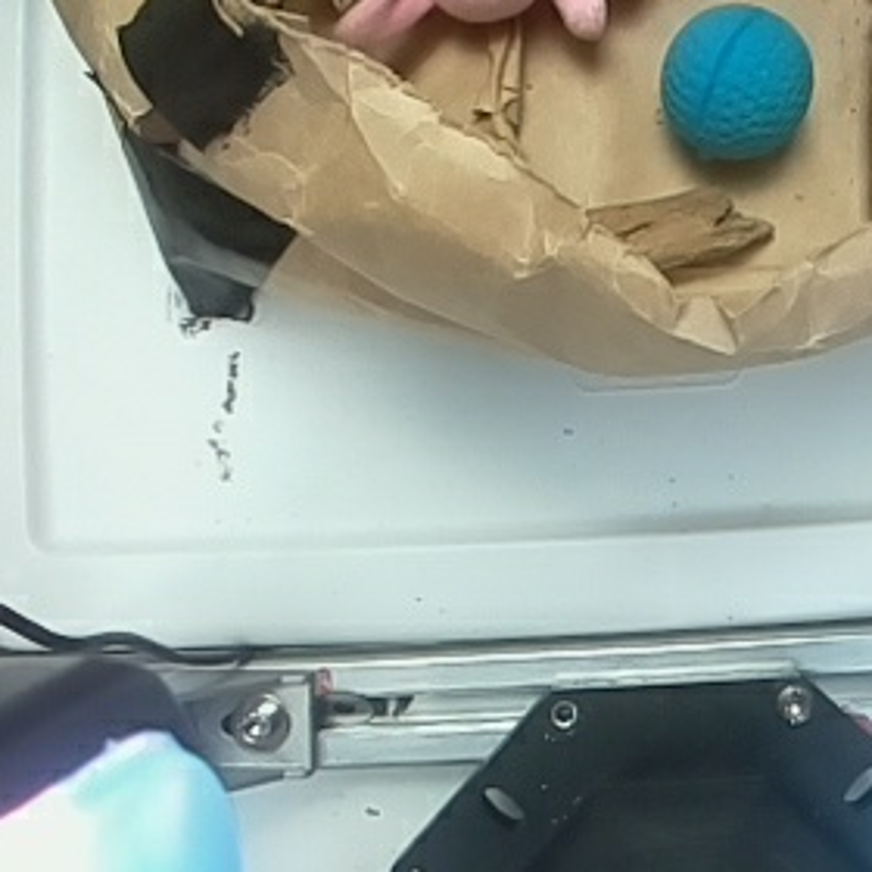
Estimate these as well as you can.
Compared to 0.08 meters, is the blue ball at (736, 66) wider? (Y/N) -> N
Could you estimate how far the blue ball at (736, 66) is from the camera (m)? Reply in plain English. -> The camera is 0.261 meters from the blue ball at (736, 66).
